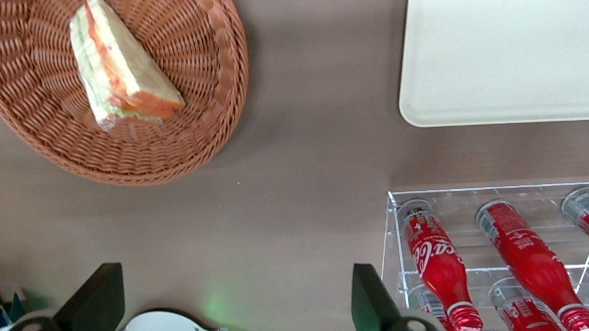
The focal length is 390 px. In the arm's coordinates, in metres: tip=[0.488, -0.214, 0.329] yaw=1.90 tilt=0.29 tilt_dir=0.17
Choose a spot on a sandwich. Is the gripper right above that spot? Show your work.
Sandwich: pixel (119, 68)
Going straight down, the gripper lands at: (270, 67)
Offset right in the picture ~ -0.134 m
Offset up in the picture ~ 0.027 m
Picture right, in the arm's axes = (cos(yaw), sin(yaw)) = (cos(1.90), sin(1.90)) = (-0.323, 0.946)
Picture up, in the arm's axes = (-sin(yaw), cos(yaw)) = (-0.946, -0.323)
Move = offset right * picture right + offset up * picture up = -0.134 * (-0.323, 0.946) + 0.027 * (-0.946, -0.323) = (0.018, -0.135) m
Goal = tip + move = (0.488, -0.214) + (0.018, -0.135) = (0.506, -0.349) m
Distance to move = sqrt(0.018**2 + (-0.135)**2) = 0.136 m
Lined up (within 0.02 m)? 0.136 >= 0.02, so no
